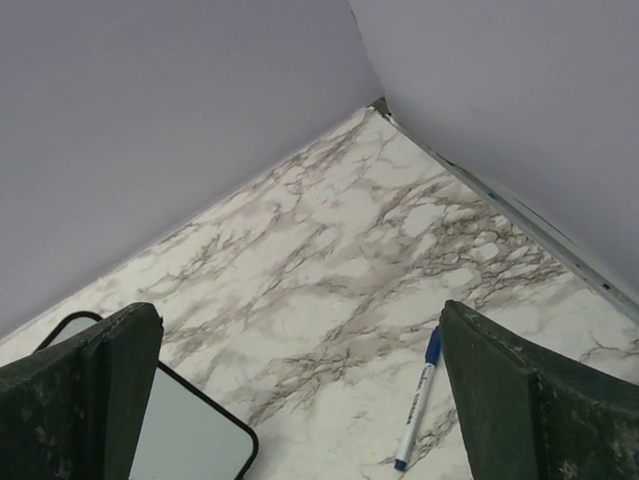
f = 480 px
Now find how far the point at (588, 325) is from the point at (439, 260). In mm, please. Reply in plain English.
distance from the point at (439, 260) to the point at (588, 325) is roughly 162 millimeters
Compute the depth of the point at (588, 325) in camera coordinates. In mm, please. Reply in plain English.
Along the camera's viewing axis, the point at (588, 325) is 429 millimeters out.
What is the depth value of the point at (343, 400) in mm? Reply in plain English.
In this image, the depth of the point at (343, 400) is roughly 476 millimeters.
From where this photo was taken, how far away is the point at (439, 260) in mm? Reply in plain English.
Seen from the camera, the point at (439, 260) lies at a depth of 539 millimeters.
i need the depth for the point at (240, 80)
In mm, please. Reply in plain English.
The point at (240, 80) appears at a camera distance of 708 millimeters.
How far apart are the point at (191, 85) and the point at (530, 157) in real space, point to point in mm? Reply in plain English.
The vector from the point at (191, 85) to the point at (530, 157) has a length of 461 millimeters.
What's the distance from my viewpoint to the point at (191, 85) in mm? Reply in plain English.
The camera's distance to the point at (191, 85) comes out to 685 millimeters.
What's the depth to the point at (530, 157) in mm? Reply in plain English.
Measured from the camera, the point at (530, 157) is 500 millimeters away.
